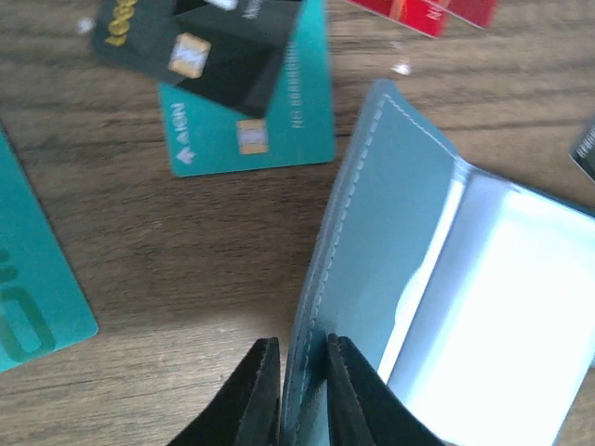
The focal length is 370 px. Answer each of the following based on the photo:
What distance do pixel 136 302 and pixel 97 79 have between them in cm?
7.0

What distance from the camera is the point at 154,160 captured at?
0.373 ft

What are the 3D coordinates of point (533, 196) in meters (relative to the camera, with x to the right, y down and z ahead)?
(0.086, -0.011, 0.133)

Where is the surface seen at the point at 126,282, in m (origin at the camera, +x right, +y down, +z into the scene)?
(-0.057, 0.019, 0.118)

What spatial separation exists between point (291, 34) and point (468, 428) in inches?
6.39

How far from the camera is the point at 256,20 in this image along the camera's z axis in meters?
0.112

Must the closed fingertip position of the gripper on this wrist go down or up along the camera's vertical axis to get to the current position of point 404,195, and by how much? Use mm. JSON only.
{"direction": "up", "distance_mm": 44}

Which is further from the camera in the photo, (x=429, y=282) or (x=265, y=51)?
(x=429, y=282)

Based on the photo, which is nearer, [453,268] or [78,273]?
[78,273]

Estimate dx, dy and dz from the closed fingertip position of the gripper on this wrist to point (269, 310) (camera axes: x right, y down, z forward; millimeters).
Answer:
(-12, -4, 36)

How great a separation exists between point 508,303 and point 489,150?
0.194 feet

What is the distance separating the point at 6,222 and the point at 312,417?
0.105 m

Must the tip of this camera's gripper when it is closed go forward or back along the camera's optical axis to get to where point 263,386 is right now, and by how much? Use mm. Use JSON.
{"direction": "back", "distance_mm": 29}

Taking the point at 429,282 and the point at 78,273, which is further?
the point at 429,282

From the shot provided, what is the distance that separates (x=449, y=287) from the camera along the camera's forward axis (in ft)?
0.453

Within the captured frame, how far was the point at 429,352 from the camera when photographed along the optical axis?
14.0 centimetres

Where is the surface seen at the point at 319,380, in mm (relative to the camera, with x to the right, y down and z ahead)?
(5, 40, 95)

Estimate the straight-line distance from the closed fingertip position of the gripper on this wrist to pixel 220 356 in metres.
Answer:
0.047

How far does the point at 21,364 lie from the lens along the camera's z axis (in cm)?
11.6

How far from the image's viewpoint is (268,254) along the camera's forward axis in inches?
5.00

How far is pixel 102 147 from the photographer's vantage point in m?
0.110

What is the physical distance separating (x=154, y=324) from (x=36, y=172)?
59 millimetres

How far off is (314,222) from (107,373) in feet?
0.287

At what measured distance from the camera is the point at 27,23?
10.0 centimetres

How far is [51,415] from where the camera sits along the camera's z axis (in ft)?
0.396
